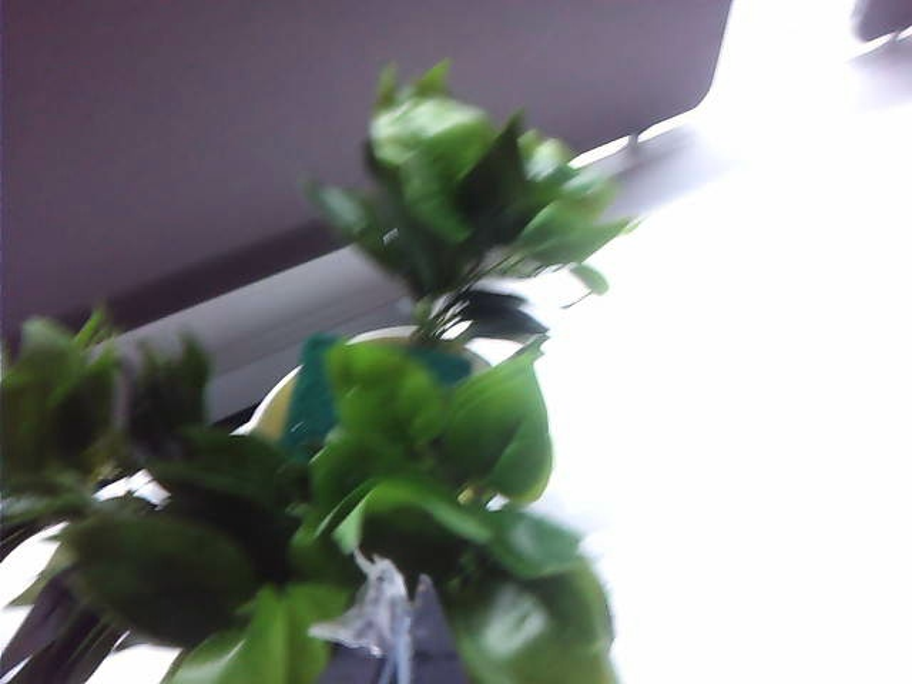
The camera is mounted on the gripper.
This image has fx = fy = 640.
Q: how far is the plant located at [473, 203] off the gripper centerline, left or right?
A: right: 10 mm
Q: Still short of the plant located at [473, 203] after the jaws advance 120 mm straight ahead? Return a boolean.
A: true
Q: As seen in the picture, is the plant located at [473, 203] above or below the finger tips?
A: above
